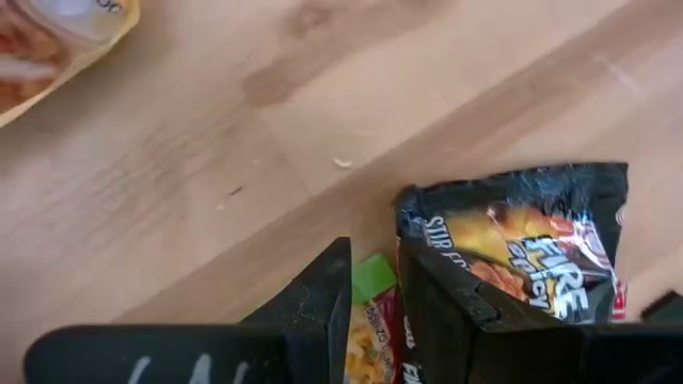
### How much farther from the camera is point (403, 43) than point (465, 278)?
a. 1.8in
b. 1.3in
a

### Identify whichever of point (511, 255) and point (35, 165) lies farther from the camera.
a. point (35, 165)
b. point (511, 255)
b

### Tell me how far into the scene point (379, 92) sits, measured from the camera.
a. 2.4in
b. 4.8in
b

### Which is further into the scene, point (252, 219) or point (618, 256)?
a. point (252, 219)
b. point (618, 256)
b

